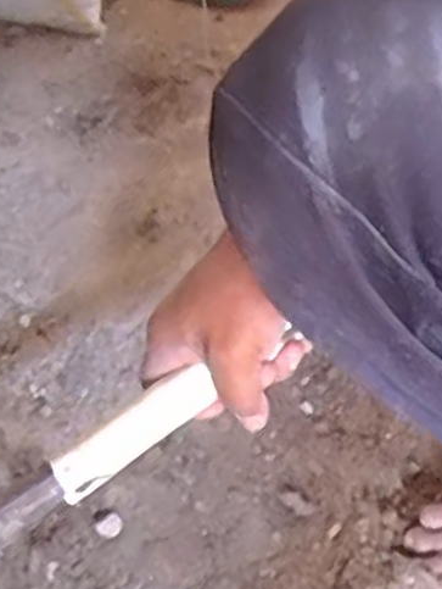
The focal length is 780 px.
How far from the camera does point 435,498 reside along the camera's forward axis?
0.625 metres

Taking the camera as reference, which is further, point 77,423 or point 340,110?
point 77,423

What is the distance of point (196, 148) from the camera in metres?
0.856

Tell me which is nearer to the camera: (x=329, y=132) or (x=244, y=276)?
(x=329, y=132)

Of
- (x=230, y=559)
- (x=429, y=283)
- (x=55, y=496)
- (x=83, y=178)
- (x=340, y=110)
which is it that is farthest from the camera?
(x=83, y=178)

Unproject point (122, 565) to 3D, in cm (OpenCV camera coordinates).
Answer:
(-6.9, 18.8, 57.6)

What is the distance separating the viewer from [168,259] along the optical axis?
0.745 meters

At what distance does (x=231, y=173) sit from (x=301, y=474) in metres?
0.390

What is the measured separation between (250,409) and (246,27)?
2.352 ft

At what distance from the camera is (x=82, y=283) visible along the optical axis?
0.717 m

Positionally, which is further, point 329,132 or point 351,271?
point 351,271

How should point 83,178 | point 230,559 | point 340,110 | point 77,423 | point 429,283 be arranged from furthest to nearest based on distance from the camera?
point 83,178, point 77,423, point 230,559, point 429,283, point 340,110

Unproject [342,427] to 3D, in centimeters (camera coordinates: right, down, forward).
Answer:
(10.1, 10.8, 66.0)

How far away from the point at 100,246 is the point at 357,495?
322mm

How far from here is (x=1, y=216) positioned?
0.764 m

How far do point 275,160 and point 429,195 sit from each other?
0.176 ft

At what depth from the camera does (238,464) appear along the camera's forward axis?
2.075 ft

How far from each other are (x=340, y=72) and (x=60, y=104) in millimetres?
703

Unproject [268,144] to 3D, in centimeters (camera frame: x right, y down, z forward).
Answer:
(1.7, -5.3, 27.1)

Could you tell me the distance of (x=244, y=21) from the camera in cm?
101.4

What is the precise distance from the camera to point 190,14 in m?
1.007

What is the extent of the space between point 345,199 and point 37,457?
429 mm

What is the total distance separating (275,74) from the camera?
0.904 feet
